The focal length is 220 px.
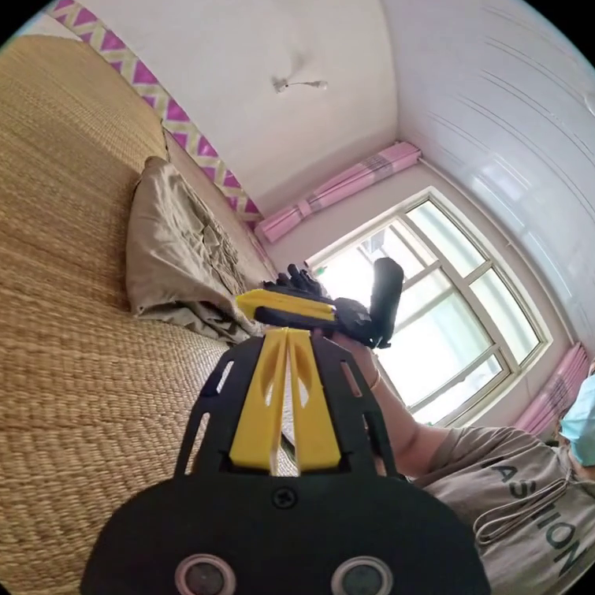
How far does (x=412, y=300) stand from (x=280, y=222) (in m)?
1.958

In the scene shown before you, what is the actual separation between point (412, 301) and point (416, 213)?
1328 millimetres

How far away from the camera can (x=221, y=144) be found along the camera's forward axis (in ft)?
6.581

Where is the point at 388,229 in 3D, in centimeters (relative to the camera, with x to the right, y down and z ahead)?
(129.5, -100.1, 302.4)

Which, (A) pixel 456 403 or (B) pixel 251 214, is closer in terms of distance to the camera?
(A) pixel 456 403

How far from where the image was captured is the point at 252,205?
2.912 metres

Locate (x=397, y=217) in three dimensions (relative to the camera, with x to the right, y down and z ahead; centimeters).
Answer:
(137.3, -113.0, 284.7)

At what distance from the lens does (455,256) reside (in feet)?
8.290

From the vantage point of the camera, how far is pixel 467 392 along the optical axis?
2.039 meters

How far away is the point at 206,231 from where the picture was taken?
0.573 metres

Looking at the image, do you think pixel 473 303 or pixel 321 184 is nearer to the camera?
pixel 473 303

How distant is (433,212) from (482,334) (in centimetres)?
179.2

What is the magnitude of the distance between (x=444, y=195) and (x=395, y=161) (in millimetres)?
819

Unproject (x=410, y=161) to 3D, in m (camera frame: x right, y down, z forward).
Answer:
(1.651, -2.064, 2.768)

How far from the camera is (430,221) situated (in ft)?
9.074

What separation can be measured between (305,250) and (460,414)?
2.845 m

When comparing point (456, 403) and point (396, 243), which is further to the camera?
point (396, 243)

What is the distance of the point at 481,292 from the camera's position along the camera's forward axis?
225.6cm

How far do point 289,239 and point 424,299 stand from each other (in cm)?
191.2

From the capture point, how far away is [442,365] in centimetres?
222.6

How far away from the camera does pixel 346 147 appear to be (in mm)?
2716
